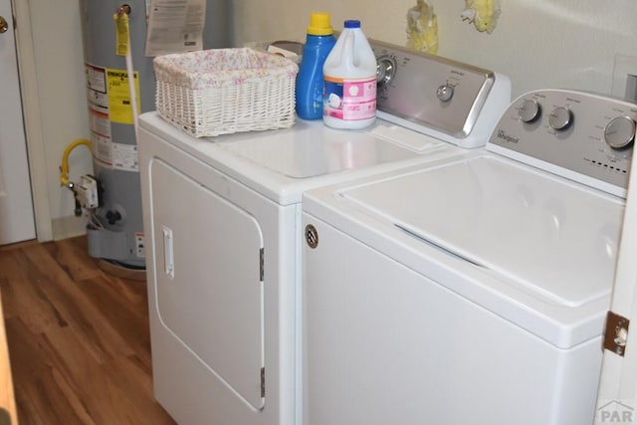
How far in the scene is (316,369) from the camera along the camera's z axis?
5.14 feet

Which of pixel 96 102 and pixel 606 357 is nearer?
pixel 606 357

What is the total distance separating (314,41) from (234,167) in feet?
1.40

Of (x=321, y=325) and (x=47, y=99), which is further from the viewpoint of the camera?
(x=47, y=99)

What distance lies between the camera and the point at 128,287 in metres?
3.04

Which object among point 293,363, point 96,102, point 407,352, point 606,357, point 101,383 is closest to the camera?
point 606,357

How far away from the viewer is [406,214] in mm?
1376

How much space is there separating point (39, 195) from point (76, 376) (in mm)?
1080

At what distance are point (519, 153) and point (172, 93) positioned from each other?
29.8 inches

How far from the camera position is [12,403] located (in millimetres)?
769

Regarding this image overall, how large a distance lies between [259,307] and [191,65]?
63 cm

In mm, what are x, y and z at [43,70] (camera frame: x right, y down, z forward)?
(-1056, -546, 3158)

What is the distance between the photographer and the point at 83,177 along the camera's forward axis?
3107 millimetres

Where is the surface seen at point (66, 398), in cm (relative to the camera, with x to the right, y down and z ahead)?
(-73, 54, 238)

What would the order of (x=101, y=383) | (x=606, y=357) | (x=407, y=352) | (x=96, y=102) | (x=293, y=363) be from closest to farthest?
(x=606, y=357)
(x=407, y=352)
(x=293, y=363)
(x=101, y=383)
(x=96, y=102)

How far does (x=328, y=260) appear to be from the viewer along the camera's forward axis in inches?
56.7

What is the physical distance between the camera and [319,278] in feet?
4.85

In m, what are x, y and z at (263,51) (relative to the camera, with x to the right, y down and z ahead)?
(-0.14, -0.40, 2.07)

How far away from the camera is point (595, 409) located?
106cm

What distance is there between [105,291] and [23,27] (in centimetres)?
103

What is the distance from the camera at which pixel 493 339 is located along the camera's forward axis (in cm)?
114

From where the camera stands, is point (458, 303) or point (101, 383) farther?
point (101, 383)

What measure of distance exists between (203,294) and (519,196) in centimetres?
75
